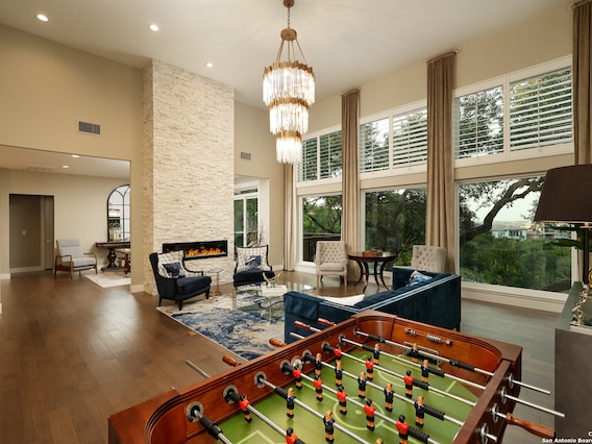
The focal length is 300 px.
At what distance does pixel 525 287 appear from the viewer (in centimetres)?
480

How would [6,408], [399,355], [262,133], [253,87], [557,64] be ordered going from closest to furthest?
[399,355], [6,408], [557,64], [253,87], [262,133]

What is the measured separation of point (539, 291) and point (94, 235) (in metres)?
11.1

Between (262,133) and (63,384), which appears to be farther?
(262,133)

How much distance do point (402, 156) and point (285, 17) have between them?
134 inches

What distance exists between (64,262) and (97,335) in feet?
18.5

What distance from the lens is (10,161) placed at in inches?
276

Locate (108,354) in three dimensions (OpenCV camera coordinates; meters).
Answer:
(-1.96, 1.39, 3.16)

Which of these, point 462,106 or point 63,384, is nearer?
point 63,384

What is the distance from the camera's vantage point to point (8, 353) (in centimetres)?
318

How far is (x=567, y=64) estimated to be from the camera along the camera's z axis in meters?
4.33

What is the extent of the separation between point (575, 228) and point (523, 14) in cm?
369

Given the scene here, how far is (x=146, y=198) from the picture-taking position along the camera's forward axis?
586cm

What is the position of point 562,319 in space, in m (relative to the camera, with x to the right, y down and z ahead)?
(1.59, 0.58, 1.78)

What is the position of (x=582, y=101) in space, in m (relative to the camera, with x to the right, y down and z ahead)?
(3.94, -1.66, 4.08)

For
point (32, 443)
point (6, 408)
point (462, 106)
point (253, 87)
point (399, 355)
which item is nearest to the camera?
point (399, 355)

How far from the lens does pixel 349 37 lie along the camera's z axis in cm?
493

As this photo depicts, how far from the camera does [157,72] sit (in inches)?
224

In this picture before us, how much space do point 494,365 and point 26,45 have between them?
7.11m

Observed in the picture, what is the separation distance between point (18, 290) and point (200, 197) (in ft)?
13.4

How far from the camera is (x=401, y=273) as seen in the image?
15.0ft

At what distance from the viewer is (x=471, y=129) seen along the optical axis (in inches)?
209
